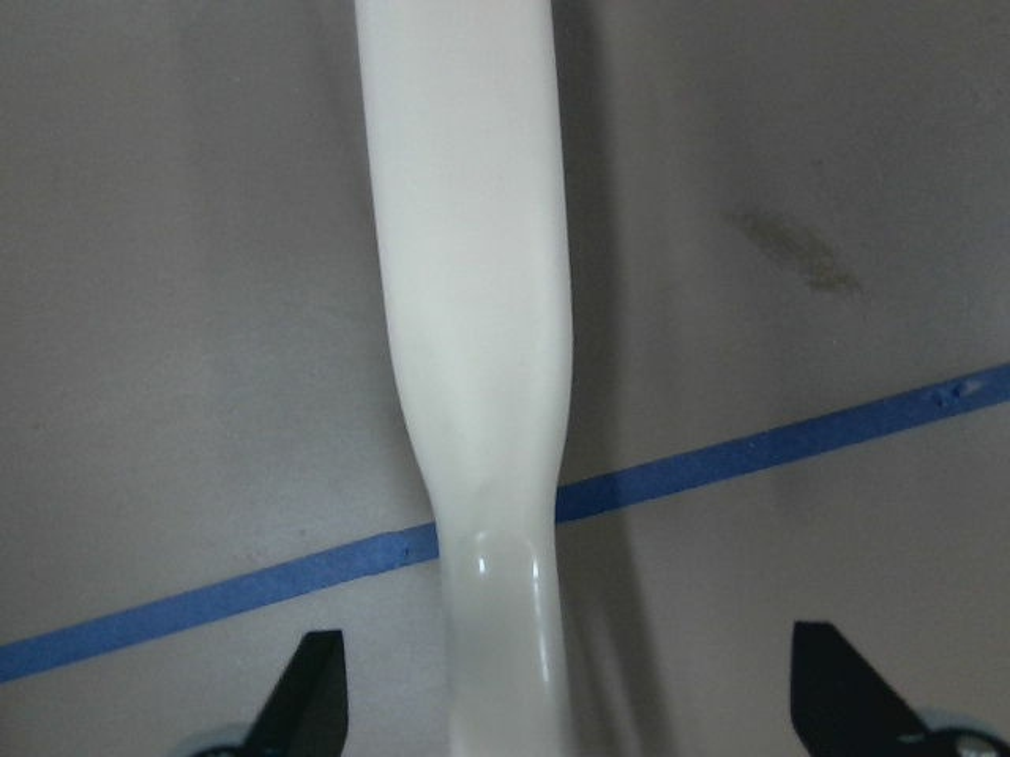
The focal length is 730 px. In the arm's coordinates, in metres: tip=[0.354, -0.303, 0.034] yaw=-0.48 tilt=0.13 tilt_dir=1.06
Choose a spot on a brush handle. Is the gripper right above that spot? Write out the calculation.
Brush handle: at (458, 71)
Spot straight below the gripper: (562, 642)
Offset right in the picture ~ -0.018 m
Offset up in the picture ~ 0.117 m
Picture right, in the arm's axes = (cos(yaw), sin(yaw)) = (cos(-0.48), sin(-0.48)) = (0.887, -0.462)
Picture up, in the arm's axes = (-sin(yaw), cos(yaw)) = (0.462, 0.887)
Move = offset right * picture right + offset up * picture up = -0.018 * (0.887, -0.462) + 0.117 * (0.462, 0.887) = (0.038, 0.112) m
Target = tip + move = (0.354, -0.303) + (0.038, 0.112) = (0.392, -0.191) m
Distance to move = sqrt(0.038**2 + 0.112**2) = 0.118 m
Lined up (within 0.02 m)? 0.118 >= 0.02, so no
